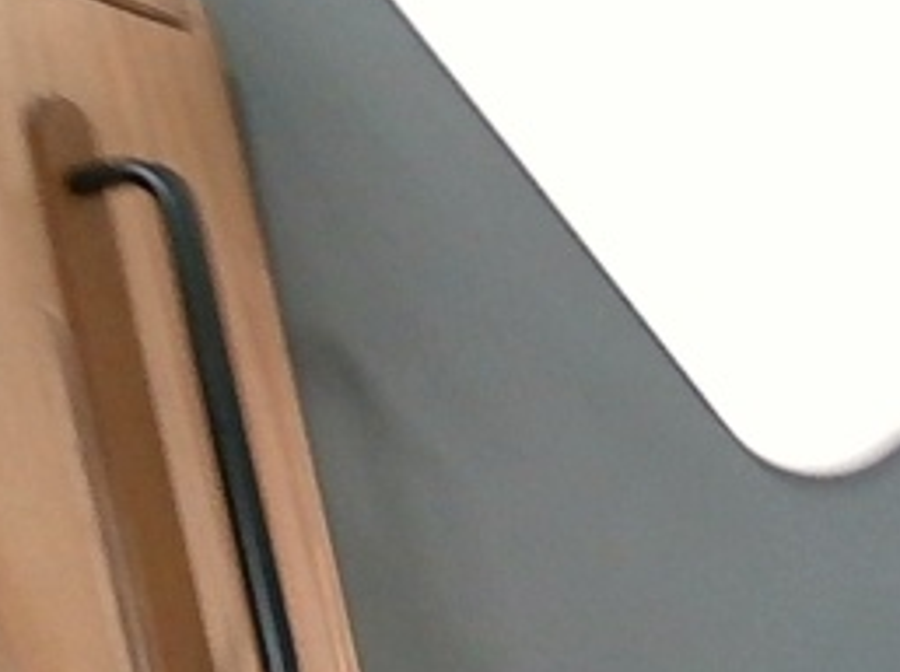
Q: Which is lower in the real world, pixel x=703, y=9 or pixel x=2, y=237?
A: pixel x=703, y=9
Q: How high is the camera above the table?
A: approx. 47.5 cm
